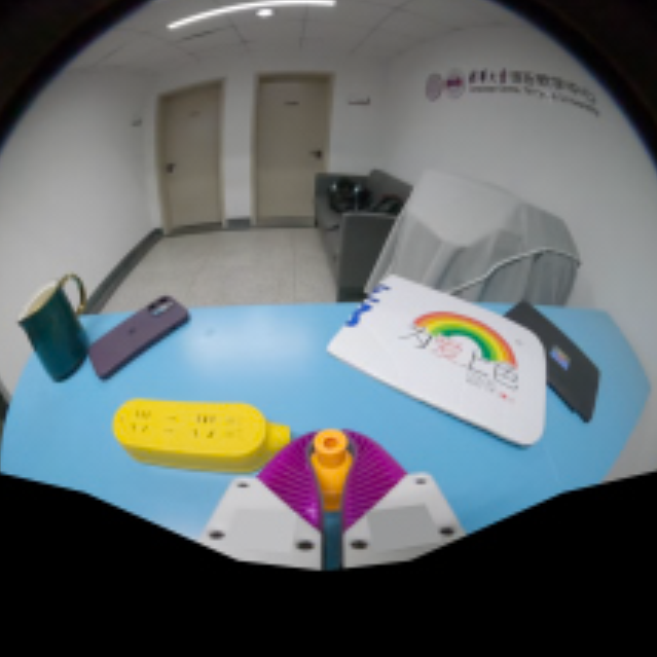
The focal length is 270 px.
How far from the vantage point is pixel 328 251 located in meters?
2.188

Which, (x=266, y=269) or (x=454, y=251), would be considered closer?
(x=454, y=251)

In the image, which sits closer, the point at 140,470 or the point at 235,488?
the point at 235,488

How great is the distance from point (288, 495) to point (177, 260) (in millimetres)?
2808

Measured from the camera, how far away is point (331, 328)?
1.169 ft

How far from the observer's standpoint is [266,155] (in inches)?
108.80

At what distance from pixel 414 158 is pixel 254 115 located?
1944 mm

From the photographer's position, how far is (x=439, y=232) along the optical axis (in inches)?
27.93

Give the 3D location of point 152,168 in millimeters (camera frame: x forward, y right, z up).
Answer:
(2357, -2196, 2009)

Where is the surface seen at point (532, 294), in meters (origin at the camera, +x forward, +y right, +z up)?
(0.657, 0.637, 0.104)

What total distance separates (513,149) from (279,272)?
199.3cm

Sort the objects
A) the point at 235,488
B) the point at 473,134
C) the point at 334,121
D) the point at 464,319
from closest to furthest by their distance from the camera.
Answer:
the point at 235,488 < the point at 464,319 < the point at 473,134 < the point at 334,121

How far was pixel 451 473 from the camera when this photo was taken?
0.207 metres

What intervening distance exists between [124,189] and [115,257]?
804 mm

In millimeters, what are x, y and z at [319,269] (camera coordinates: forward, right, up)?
(2290, -79, 505)

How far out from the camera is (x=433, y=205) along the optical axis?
0.801m

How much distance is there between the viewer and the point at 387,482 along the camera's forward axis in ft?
0.310

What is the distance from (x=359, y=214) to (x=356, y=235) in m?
0.136

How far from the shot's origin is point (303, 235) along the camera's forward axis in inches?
114.47

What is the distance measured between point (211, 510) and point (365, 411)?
175 millimetres

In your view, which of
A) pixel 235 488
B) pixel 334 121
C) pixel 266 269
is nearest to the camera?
pixel 235 488

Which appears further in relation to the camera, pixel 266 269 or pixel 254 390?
pixel 266 269

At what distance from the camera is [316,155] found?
2.868m
